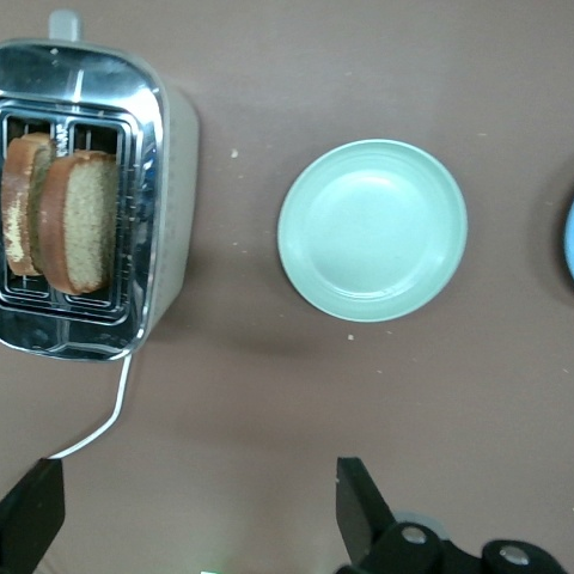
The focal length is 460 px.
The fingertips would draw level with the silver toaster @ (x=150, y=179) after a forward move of 0.20 m.
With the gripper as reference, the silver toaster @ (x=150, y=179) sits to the left.
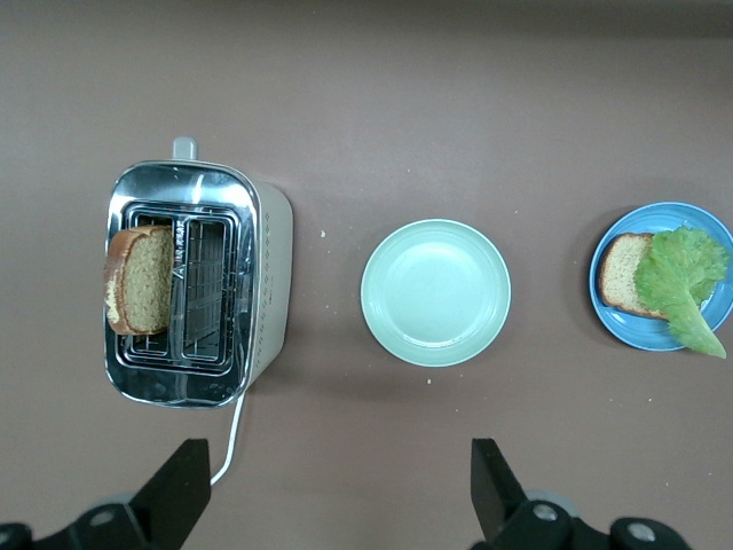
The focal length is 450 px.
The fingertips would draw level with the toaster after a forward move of 0.30 m.
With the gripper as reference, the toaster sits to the left.
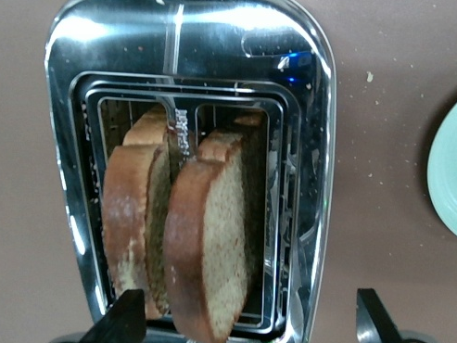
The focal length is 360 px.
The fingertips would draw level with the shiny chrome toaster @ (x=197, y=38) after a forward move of 0.01 m.
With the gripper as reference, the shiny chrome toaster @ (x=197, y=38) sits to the left.
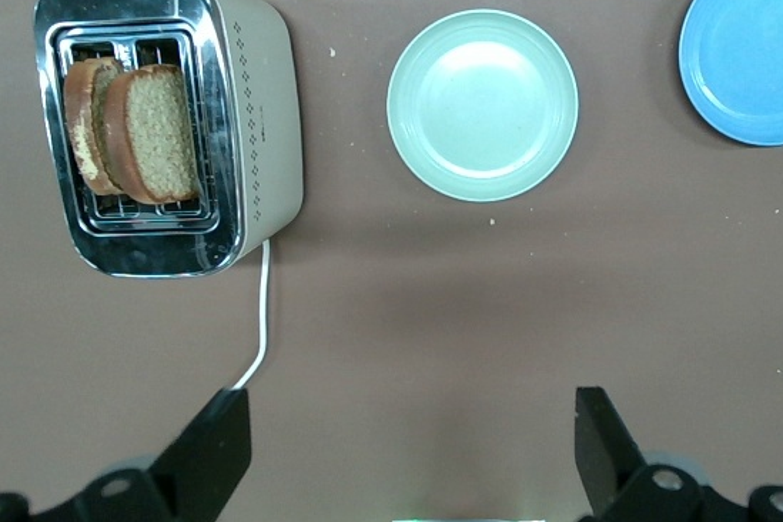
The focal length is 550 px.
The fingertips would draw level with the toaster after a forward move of 0.34 m.
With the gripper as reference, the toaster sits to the left.
